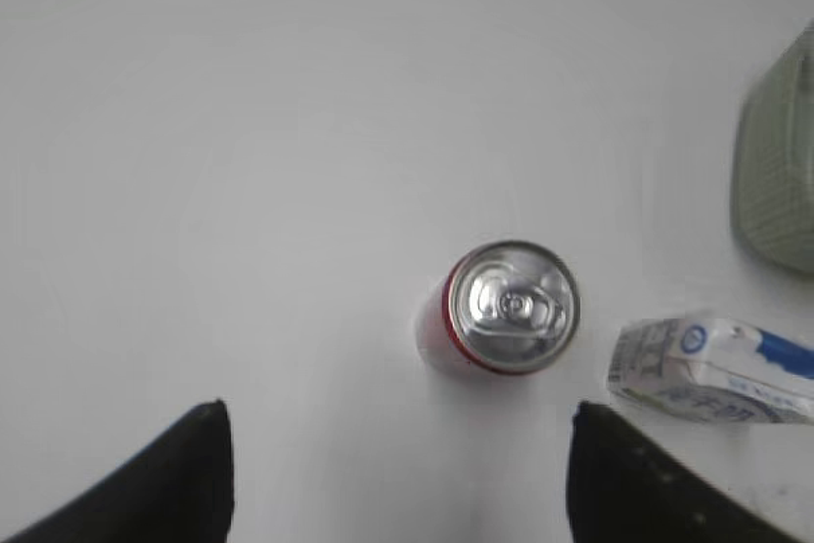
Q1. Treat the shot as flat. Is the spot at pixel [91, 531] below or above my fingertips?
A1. Below

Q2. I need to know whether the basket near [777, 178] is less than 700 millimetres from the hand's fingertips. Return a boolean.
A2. True

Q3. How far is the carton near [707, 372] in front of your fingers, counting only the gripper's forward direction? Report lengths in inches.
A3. 6.2 inches

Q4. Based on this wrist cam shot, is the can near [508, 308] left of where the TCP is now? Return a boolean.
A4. False

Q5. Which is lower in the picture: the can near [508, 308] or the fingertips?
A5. The fingertips

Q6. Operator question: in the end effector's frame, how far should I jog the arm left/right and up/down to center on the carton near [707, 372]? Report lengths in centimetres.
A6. Right: 13.7 centimetres / down: 6.9 centimetres

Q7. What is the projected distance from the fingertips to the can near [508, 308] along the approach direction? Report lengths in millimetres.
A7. 136 millimetres

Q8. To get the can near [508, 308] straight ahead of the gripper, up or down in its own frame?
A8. Down

